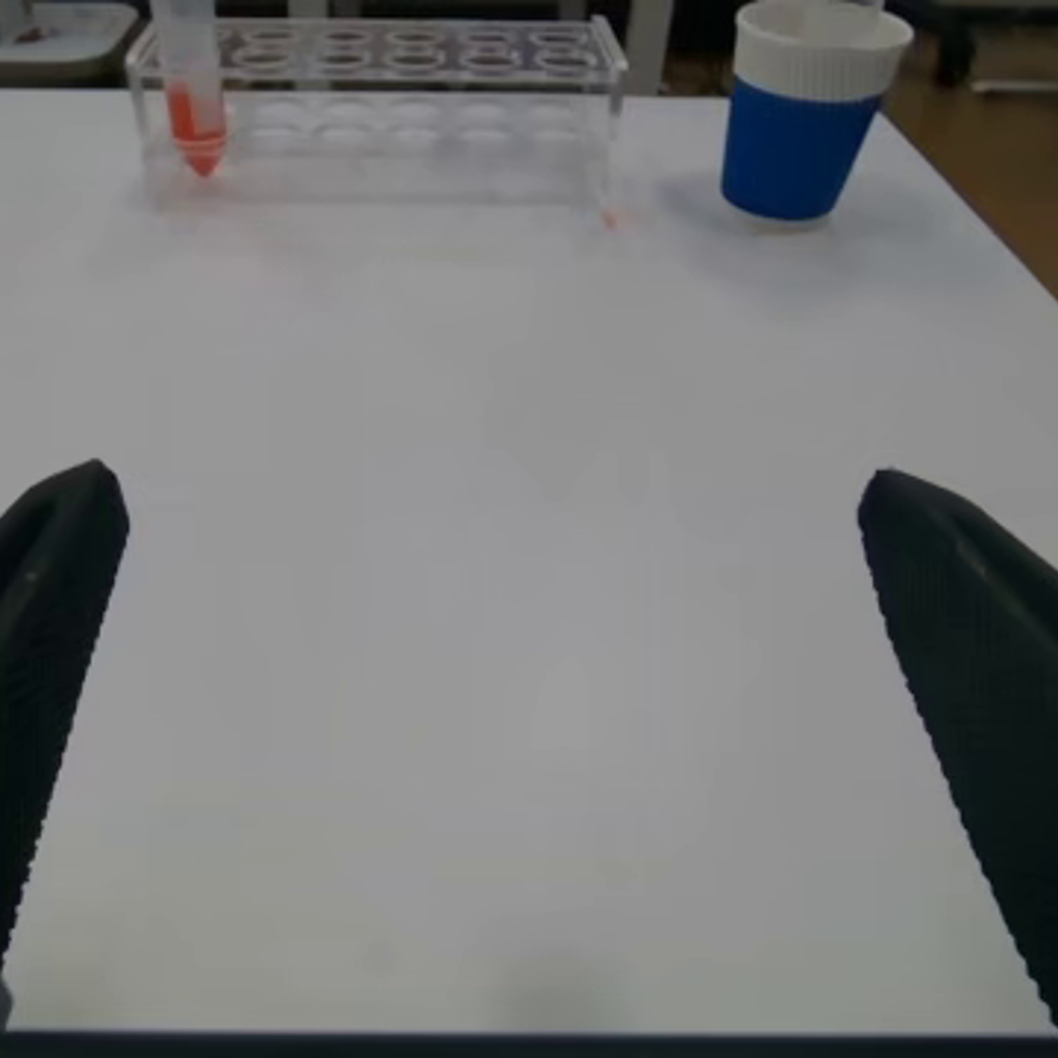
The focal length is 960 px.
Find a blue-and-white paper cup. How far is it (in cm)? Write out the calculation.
Position in the image: (818, 45)
Edge pixels: (732, 102), (870, 116)
Span in pixels = √((870 - 732)² + (116 - 102)²) = 139 px
Physical span ≈ 6.3 cm
Distance = focal length · physical span / span in pixels = 960 · 6.3 / 139 = 43.5 cm
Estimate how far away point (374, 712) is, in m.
0.274
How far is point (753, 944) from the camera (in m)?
0.229
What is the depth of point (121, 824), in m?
0.248
